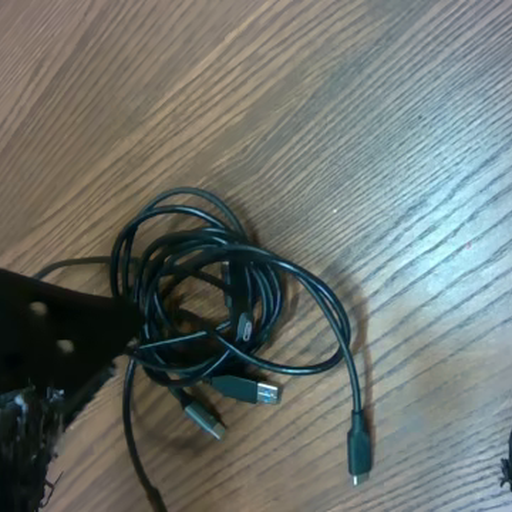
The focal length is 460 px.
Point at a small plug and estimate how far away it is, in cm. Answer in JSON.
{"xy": [357, 435], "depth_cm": 24.1}
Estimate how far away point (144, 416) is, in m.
0.316
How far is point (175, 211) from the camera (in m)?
0.296
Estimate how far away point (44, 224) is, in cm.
37.2
